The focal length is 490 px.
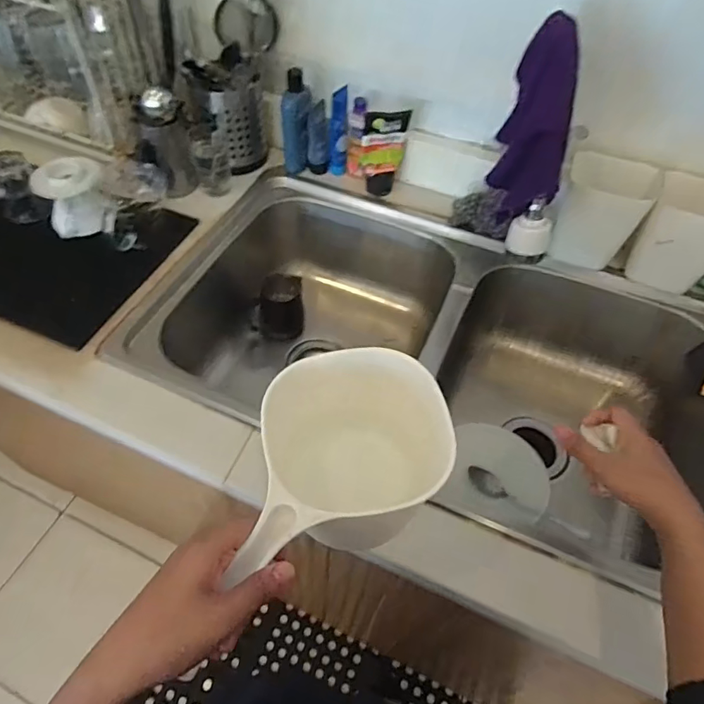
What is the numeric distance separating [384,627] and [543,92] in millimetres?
751

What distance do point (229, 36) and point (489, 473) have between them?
786 millimetres

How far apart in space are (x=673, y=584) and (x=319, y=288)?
0.728 metres

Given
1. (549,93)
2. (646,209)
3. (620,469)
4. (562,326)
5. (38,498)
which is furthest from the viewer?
(38,498)

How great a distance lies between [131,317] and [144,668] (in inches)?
20.40

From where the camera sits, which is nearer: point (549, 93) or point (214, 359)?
point (549, 93)

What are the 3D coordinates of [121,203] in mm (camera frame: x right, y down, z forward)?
(-332, -211, 711)

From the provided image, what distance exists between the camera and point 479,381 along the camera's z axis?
0.940m

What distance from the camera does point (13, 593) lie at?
1.244 m

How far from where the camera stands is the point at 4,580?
4.087 ft

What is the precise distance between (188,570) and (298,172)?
769mm

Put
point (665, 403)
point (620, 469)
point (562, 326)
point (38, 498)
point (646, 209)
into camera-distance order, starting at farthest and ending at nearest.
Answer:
point (38, 498), point (562, 326), point (665, 403), point (646, 209), point (620, 469)

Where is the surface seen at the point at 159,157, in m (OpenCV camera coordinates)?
(-0.311, -0.309, 0.804)

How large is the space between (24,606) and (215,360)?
1.036 metres

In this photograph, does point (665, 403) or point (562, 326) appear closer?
point (665, 403)

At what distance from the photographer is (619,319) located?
2.642 ft

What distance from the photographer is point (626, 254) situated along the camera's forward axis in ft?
2.472

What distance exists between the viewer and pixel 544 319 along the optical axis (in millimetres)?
869

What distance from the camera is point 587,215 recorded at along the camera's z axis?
28.43 inches

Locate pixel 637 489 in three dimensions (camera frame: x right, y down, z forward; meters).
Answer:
(0.245, 0.119, 0.425)

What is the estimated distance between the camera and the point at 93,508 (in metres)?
1.387

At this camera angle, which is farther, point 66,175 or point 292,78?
point 292,78

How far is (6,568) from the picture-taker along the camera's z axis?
1.263 m
